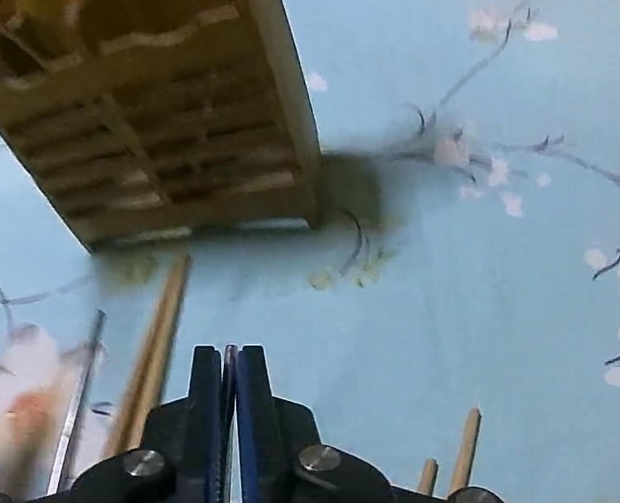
The 3D distance between pixel x=140, y=273 and pixel x=331, y=29 comes to 27 cm.
Going straight from pixel x=19, y=55 to pixel x=61, y=371 covers 17 cm.
From the camera's viewpoint, the farther of pixel x=40, y=209 and pixel x=61, y=371 is pixel x=40, y=209.
Of the pair pixel x=19, y=55 and pixel x=331, y=29, the one farther out is pixel x=331, y=29.
The camera is separated from pixel x=474, y=295 by 21 cm.
distance from pixel x=309, y=67 to pixel x=40, y=209 is roughly 22 cm
From where the picture was taken, pixel x=140, y=273 is about 26 cm away.
